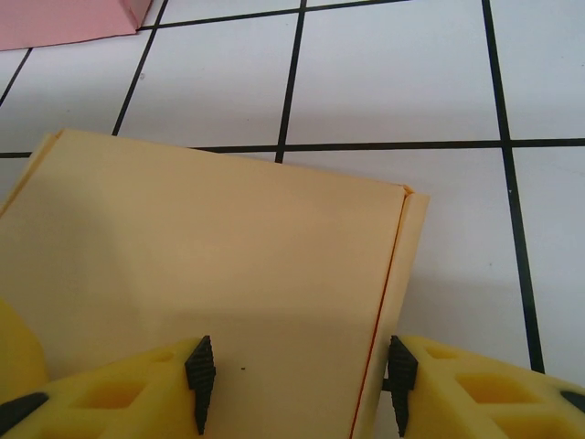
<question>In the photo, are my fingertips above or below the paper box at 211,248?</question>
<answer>Below</answer>
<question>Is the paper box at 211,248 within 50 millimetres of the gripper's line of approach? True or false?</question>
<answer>True</answer>
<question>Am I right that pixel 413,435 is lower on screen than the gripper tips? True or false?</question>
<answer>True</answer>
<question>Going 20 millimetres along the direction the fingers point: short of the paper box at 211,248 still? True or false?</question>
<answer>True</answer>
